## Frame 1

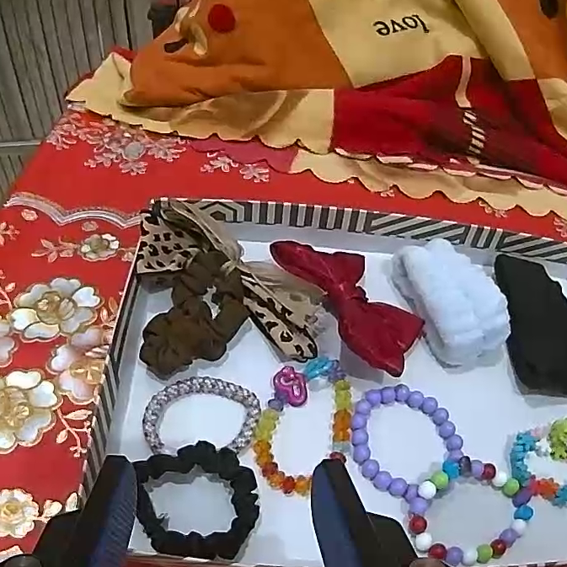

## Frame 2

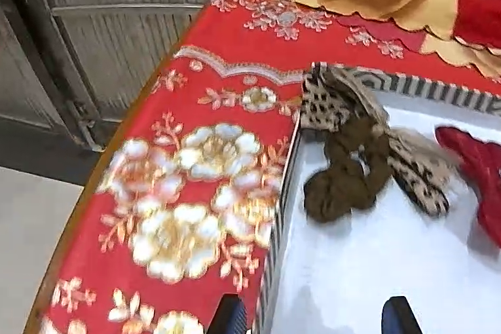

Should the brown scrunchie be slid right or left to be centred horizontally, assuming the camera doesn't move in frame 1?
right

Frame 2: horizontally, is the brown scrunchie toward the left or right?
right

